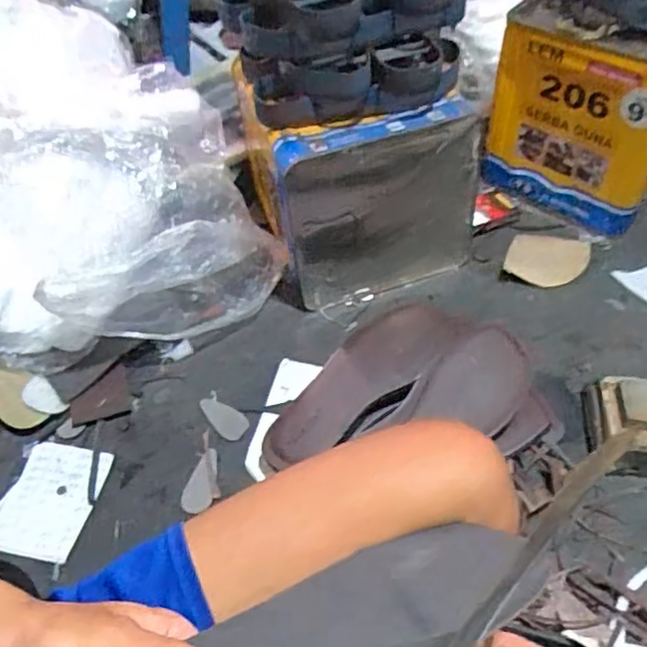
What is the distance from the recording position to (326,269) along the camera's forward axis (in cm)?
86.5

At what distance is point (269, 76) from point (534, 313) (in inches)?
16.96

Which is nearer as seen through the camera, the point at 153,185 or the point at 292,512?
the point at 292,512

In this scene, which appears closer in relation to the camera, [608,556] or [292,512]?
[292,512]

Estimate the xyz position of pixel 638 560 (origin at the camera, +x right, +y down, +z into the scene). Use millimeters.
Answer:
(297, 224, 597)

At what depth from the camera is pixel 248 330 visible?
31.93 inches

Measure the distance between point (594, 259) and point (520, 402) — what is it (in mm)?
307

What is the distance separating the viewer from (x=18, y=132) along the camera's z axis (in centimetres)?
69.5

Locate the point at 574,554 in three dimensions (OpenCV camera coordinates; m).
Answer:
(0.240, 0.221, 0.607)

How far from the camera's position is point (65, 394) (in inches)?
30.23

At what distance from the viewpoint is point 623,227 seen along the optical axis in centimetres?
87.5

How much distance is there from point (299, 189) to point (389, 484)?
1.672 ft

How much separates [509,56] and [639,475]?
0.535 metres

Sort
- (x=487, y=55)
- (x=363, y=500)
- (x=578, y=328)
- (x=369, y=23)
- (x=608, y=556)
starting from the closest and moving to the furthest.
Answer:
(x=363, y=500) < (x=608, y=556) < (x=369, y=23) < (x=578, y=328) < (x=487, y=55)

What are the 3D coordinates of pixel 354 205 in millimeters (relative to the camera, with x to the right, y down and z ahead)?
(42, -157, 843)

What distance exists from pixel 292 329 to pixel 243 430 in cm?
14.6

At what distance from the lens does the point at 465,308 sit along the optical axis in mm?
819

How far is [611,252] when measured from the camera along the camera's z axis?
0.862m

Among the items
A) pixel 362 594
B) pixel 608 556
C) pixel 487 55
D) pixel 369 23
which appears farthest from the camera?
pixel 487 55

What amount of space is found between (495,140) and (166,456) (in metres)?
0.628

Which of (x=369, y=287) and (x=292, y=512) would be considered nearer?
(x=292, y=512)

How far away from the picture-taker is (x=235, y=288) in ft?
2.796

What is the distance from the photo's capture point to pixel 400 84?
689 mm
